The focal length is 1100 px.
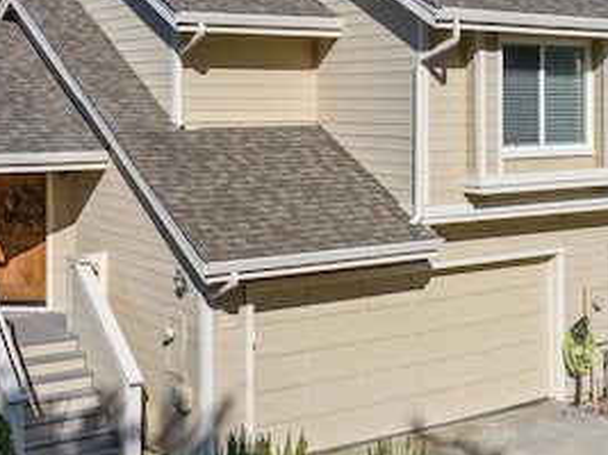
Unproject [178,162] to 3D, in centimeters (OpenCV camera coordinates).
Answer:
(-147, -78, 1335)

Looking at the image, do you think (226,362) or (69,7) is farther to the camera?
(69,7)

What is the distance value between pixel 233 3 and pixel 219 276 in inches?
160

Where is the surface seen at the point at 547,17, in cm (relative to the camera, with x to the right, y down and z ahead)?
(299, -260, 1320)

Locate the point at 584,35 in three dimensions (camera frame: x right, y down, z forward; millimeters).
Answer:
(3554, -2450, 13587)

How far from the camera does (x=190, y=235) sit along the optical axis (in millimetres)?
12015

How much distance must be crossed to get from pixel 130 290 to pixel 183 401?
190 cm

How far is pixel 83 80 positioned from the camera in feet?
48.0

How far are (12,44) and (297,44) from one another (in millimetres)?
4396

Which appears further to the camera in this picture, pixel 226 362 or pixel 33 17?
pixel 33 17

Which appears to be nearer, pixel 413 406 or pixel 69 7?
pixel 413 406

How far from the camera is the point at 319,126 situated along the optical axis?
14955mm

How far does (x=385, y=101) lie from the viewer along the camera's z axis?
13666 mm

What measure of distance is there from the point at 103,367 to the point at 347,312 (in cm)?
306

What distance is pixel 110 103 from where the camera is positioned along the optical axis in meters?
14.2

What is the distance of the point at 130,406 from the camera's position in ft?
43.3

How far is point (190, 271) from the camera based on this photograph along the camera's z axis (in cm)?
1238

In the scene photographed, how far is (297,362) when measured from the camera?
1303cm

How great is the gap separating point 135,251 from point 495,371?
5.01 metres

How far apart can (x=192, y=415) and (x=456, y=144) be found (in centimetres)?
445

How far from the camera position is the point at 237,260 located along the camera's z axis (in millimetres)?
11802
